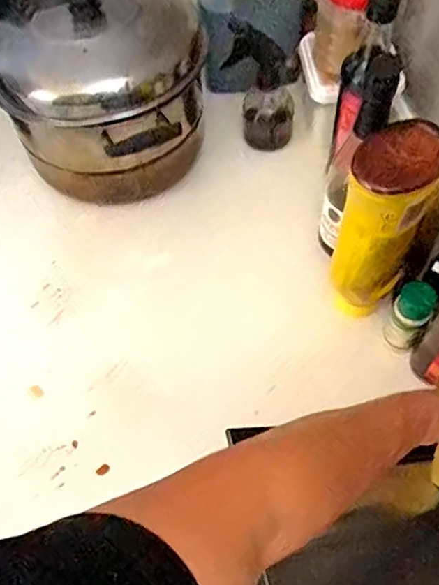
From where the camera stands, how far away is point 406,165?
1.533 ft

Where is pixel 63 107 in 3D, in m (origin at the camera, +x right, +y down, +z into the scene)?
(-0.170, -0.201, 0.626)

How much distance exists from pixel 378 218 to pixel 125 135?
310mm

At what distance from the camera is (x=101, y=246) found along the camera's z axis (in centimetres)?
84.4

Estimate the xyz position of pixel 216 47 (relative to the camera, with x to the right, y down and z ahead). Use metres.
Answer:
(-0.003, -0.314, 0.739)

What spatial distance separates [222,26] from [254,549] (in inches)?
25.06

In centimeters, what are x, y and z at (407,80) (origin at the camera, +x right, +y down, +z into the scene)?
(25.2, -28.2, 75.8)

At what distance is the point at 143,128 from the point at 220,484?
453mm

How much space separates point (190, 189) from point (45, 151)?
0.729 feet

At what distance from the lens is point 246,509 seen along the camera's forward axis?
0.310 metres

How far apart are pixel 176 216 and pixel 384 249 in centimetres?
39.9

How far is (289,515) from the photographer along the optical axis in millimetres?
324

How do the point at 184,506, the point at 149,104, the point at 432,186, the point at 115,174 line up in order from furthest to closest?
the point at 115,174 > the point at 149,104 > the point at 432,186 > the point at 184,506

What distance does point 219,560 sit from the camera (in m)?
0.286

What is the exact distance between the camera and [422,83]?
740mm

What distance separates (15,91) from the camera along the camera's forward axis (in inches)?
28.12

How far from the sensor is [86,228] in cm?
80.6

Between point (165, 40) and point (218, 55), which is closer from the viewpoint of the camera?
point (165, 40)

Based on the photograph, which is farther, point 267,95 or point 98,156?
point 267,95

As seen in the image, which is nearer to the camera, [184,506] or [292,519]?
[184,506]

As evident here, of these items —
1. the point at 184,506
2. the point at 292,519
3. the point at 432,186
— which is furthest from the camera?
the point at 432,186

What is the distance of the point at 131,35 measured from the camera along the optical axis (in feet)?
2.146

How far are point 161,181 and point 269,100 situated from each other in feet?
0.591
